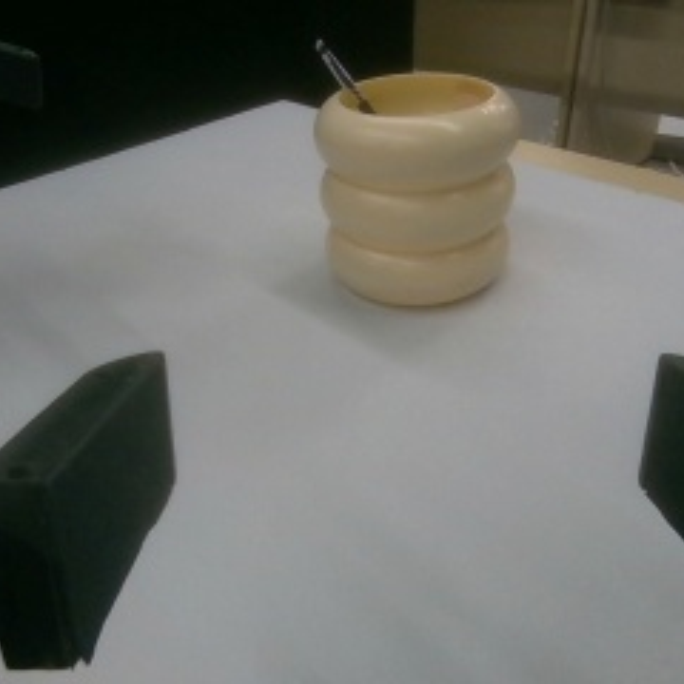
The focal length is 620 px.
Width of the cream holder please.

0.095 m

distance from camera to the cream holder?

0.283 m

